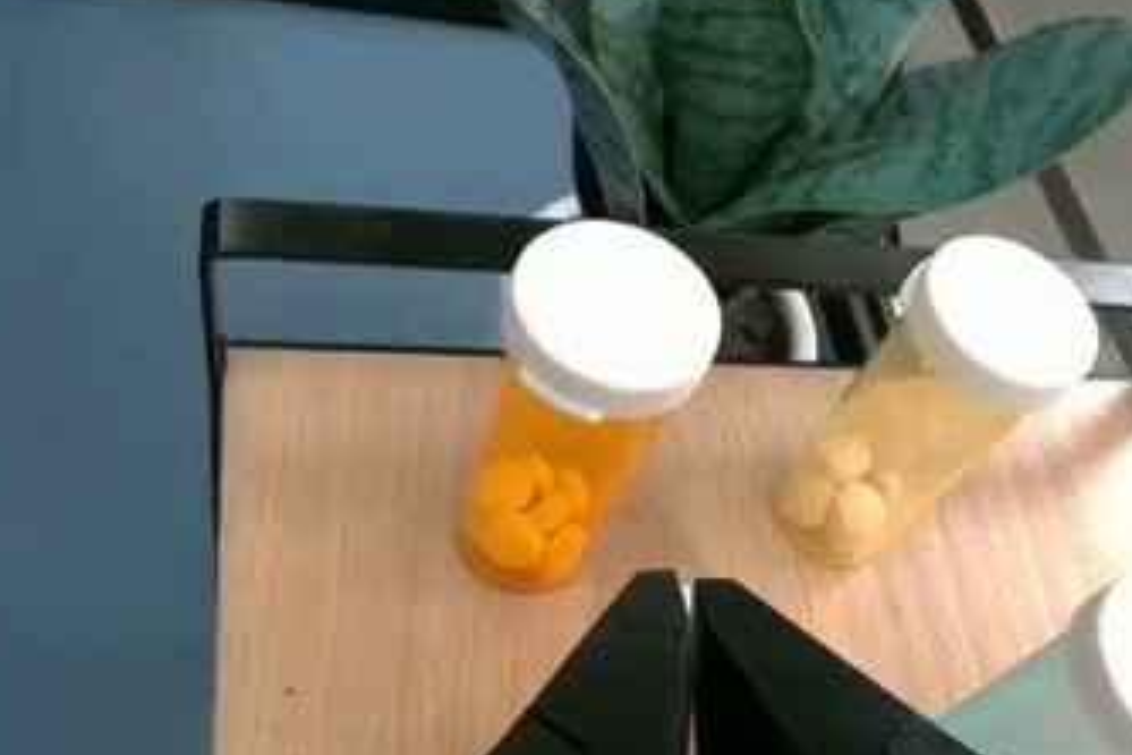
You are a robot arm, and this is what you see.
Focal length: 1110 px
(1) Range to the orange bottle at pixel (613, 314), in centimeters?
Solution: 13.8 cm.
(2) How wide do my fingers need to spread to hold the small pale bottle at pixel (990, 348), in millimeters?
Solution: 23 mm.
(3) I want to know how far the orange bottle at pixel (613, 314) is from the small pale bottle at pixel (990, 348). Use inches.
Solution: 2.1 in.
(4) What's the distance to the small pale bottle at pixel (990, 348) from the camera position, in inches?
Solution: 5.9 in.
